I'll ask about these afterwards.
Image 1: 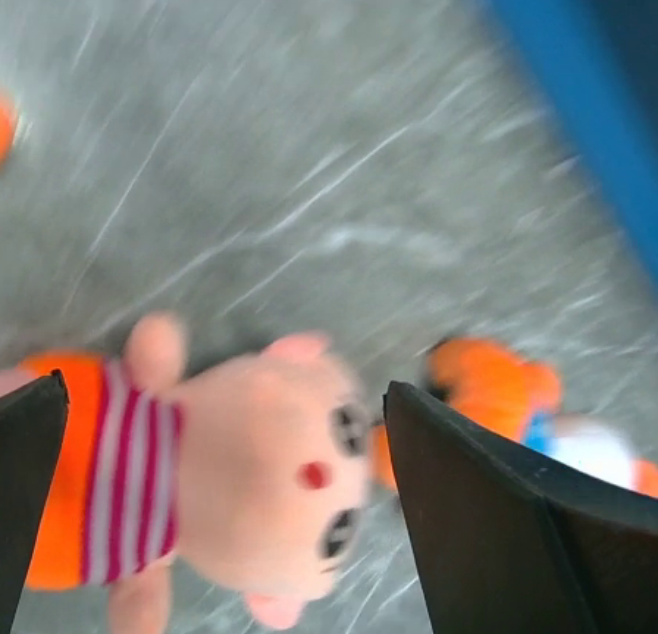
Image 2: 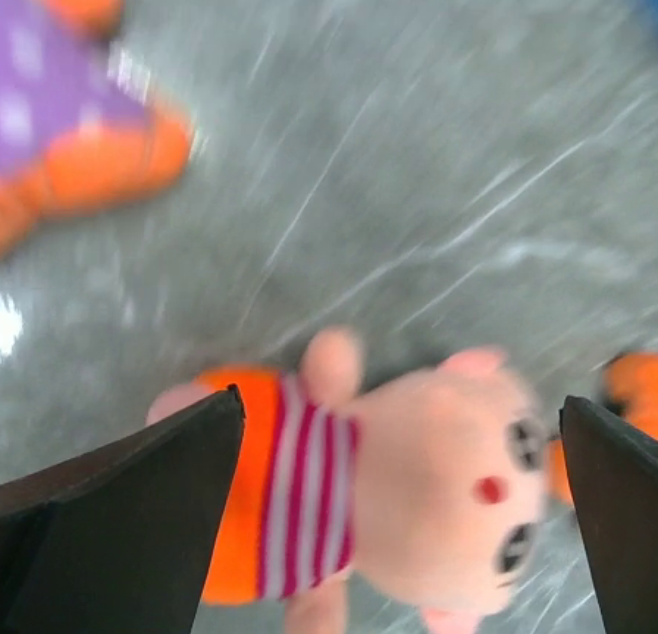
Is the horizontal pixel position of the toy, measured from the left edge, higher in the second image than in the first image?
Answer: yes
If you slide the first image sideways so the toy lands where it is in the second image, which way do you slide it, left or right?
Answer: right
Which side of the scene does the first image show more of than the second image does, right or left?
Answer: right
